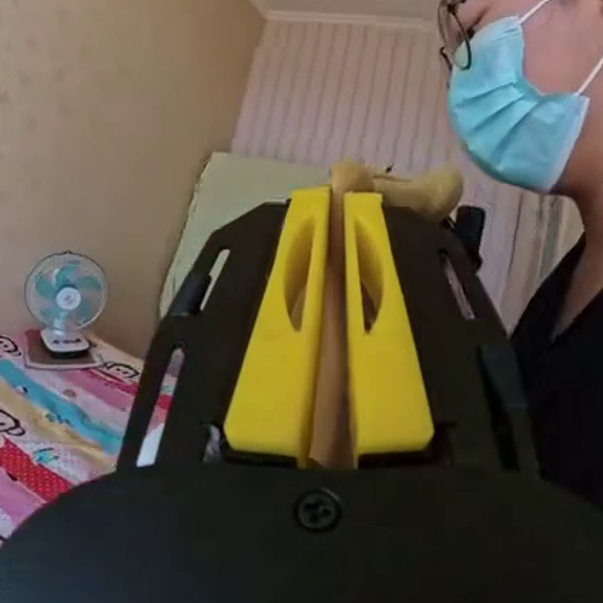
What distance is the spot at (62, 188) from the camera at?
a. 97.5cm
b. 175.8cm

b

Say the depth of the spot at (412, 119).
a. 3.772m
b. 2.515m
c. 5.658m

b

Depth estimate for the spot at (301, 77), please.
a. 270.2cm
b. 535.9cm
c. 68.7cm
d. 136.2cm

a

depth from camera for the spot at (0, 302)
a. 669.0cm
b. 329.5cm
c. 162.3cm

c

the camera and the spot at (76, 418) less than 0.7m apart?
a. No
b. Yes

a

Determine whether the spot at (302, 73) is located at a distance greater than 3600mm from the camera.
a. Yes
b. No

b

